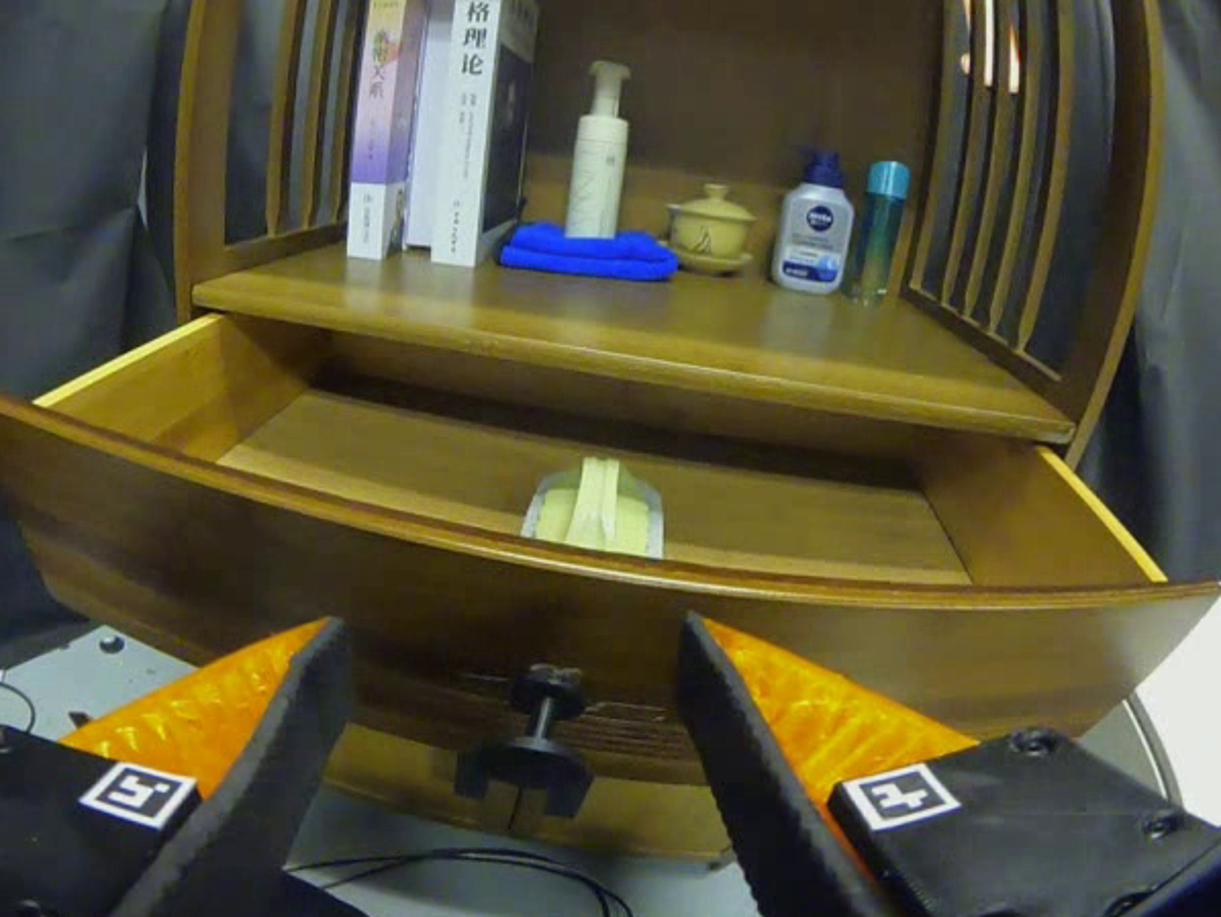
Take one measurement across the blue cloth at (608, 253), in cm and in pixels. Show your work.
Actual span: about 13.2 cm
Opposite edges: (504, 244), (676, 259)
Span in pixels = sqrt((676 - 504)^2 + (259 - 244)^2) = 173 px
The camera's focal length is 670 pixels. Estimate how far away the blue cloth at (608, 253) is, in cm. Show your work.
Distance from the camera = focal length * actual span / span in pixels = 670 * 13.2 / 173 = 51.1 cm
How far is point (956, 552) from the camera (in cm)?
34.4
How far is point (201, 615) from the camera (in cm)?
20.4
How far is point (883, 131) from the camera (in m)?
0.55
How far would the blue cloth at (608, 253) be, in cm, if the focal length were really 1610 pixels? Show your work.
Distance from the camera = focal length * actual span / span in pixels = 1610 * 13.2 / 173 = 122.8 cm
